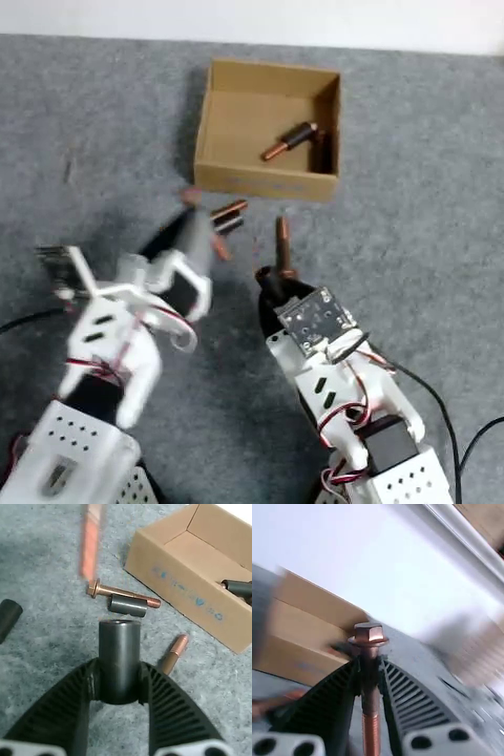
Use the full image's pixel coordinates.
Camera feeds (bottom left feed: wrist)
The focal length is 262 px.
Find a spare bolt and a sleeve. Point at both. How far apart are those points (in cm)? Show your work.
Spare bolt: at (114, 591), depth ≈ 25.6 cm
Sleeve: at (118, 642), depth ≈ 11.1 cm
Gap in the image plane ≈ 3.8 cm
Depth gap = 25.6 − 11.1 = 14.5 cm
Total distance = √(gap in the image plane² + depth gap²) = √(3.8² + 14.5²) = 15.0 cm
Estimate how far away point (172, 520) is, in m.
0.309
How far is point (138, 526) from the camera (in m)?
0.360
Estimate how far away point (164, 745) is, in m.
0.079
